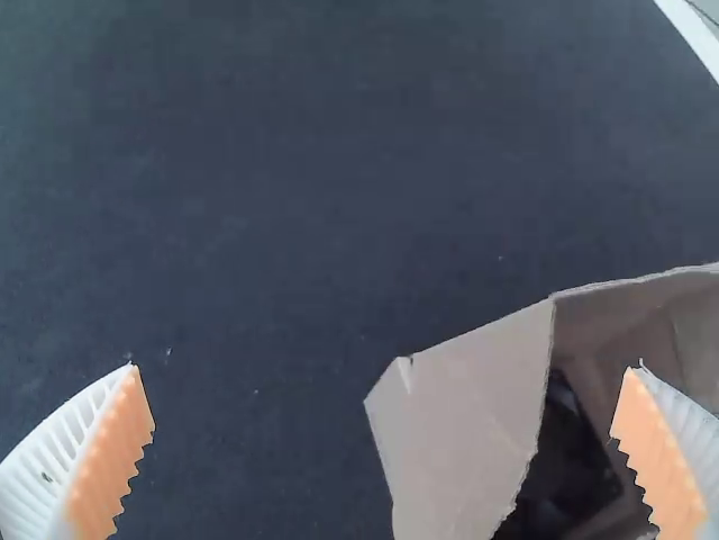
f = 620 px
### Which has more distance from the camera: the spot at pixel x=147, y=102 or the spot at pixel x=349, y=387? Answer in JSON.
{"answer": "spot at pixel x=147, y=102"}

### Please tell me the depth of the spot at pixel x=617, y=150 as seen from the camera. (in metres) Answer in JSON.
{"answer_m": 0.521}

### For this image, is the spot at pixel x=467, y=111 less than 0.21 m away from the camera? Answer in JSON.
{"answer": false}

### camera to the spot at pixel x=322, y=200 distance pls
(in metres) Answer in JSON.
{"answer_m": 0.418}

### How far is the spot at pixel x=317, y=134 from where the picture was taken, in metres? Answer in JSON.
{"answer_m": 0.443}

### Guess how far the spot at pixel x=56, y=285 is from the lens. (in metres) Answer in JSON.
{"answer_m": 0.343}

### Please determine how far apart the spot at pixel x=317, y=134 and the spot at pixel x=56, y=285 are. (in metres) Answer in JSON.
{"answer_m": 0.218}

